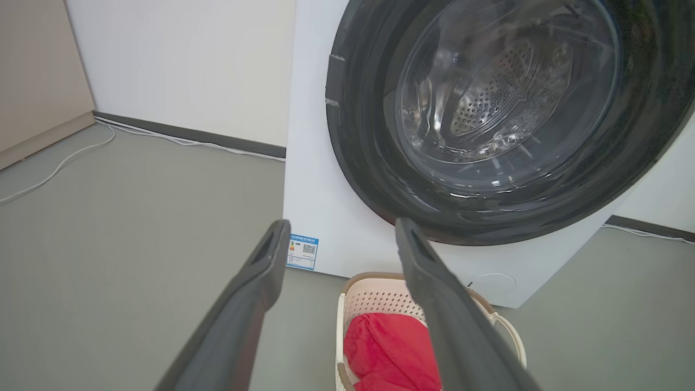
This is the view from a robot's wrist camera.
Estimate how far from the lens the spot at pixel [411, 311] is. 487 mm
